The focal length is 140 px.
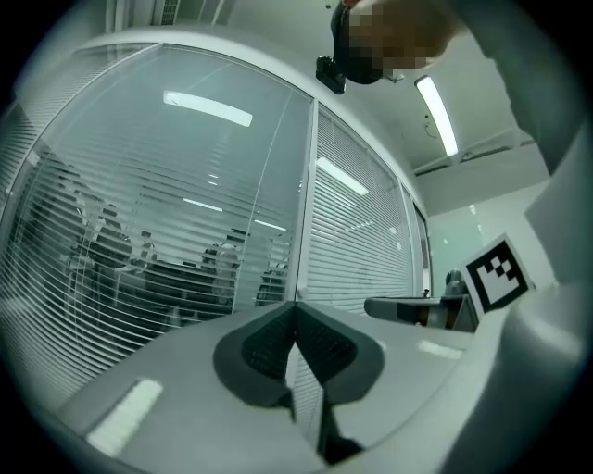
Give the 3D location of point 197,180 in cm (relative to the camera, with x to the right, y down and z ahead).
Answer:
(-26.0, -14.8, 30.7)

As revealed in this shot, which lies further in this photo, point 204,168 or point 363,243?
point 363,243

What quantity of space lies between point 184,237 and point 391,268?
948mm

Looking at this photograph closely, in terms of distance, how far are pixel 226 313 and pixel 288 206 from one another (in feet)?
1.145

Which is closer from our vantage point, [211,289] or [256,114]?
[211,289]

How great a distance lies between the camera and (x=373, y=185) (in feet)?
2.719

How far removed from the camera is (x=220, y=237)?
31.7cm

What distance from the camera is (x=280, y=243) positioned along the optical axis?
1.321 feet

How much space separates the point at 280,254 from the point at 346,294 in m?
0.303

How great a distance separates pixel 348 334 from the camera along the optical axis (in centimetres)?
5.9

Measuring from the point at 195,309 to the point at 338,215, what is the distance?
0.567 meters

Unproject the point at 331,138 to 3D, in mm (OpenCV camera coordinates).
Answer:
(196, -567, 699)

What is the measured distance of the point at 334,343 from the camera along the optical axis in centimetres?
6.4

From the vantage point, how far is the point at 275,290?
0.365m

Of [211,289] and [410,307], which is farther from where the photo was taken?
[211,289]

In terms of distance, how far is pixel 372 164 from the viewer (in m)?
0.919

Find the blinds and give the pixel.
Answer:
[139, 268]

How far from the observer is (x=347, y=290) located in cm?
49.9
